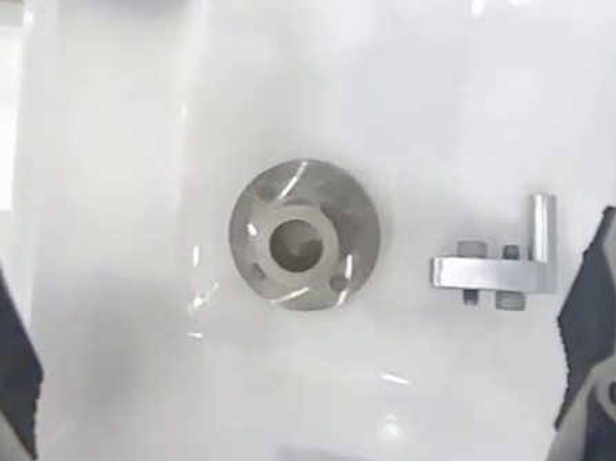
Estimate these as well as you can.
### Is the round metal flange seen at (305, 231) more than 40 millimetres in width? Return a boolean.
True

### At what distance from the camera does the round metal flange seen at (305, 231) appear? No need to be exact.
~238 millimetres

